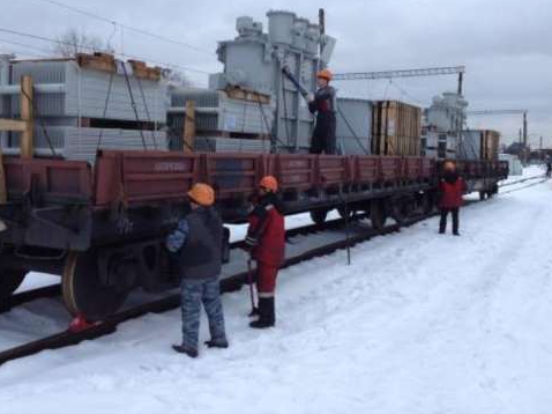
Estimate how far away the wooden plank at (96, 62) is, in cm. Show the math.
Opposite edges: (75, 58), (116, 64)
Physical size ≈ 38.5 cm
Size in the image = √((116 - 75)² + (64 - 58)²) = 41 px
Focal length ≈ 590 px
Depth = focal length · physical size / size in the image = 590 · 38.5 / 41 = 554.0 cm
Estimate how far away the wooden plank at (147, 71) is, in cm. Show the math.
Opposite edges: (127, 62), (162, 71)
Physical size ≈ 36.3 cm
Size in the image = √((162 - 127)² + (71 - 62)²) = 36 px
Depth = focal length · physical size / size in the image = 590 · 36.3 / 36 = 594.9 cm
